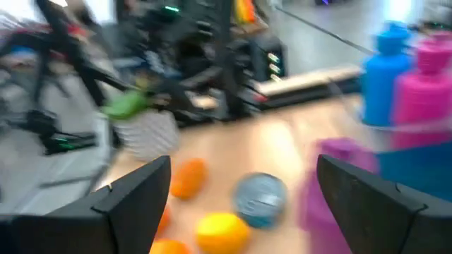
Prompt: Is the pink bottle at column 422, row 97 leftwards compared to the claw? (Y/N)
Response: N

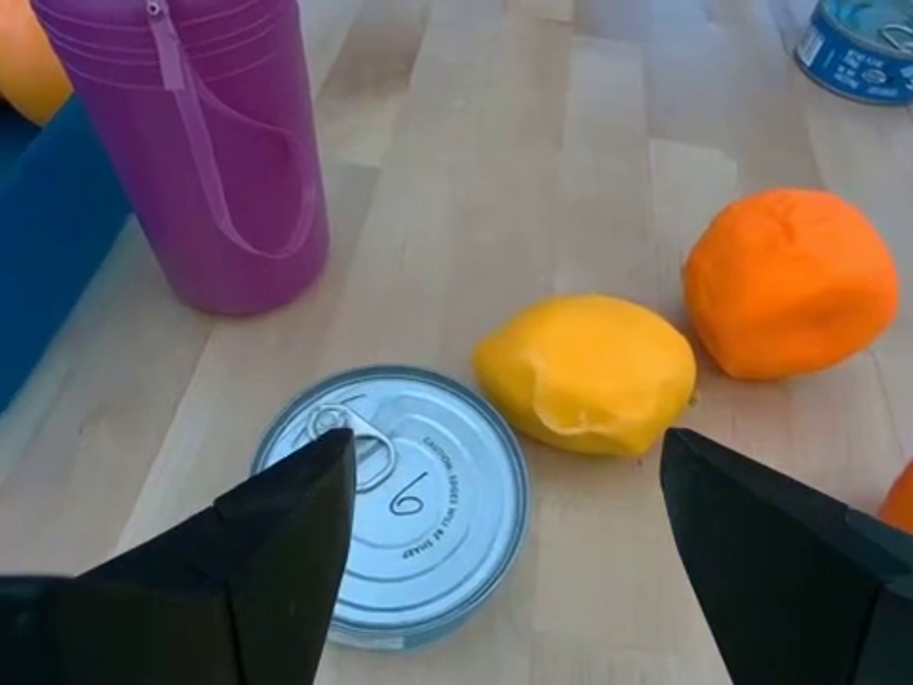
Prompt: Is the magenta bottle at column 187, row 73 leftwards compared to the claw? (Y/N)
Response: Y

